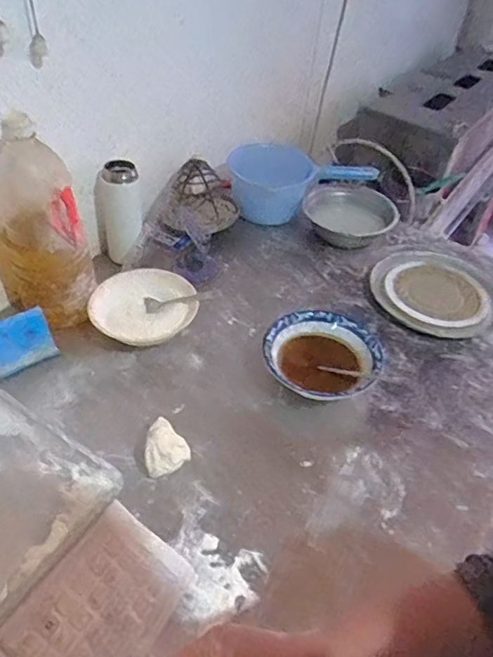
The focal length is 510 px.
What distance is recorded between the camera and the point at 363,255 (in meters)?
1.071

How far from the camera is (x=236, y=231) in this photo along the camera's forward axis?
1074 mm

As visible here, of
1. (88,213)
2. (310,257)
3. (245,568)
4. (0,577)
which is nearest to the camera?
(0,577)

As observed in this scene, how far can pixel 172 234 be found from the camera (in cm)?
104.8

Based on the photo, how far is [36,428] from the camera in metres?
0.574

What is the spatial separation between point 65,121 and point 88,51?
110 millimetres

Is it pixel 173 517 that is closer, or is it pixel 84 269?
pixel 173 517

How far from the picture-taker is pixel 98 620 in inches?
19.20

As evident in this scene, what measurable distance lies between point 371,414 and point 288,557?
25.1 centimetres

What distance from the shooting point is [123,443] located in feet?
2.266

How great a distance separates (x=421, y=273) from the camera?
3.365ft

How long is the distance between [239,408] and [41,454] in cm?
28.4

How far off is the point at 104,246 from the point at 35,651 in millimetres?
696

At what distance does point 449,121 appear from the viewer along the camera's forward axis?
5.301 ft

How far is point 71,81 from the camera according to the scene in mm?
774

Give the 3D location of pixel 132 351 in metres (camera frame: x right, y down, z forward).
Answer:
(-0.181, 0.036, 0.807)

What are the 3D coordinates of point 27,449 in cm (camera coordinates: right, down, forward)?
(-24.0, 13.3, 55.8)

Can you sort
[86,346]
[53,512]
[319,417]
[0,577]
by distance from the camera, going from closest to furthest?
[0,577] → [53,512] → [319,417] → [86,346]

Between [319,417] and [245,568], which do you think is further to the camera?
[319,417]

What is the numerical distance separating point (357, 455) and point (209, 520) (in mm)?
218

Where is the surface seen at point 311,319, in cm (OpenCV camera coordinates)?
(10.5, -1.4, 82.2)

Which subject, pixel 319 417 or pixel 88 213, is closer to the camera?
pixel 319 417

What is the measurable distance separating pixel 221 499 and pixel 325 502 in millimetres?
131
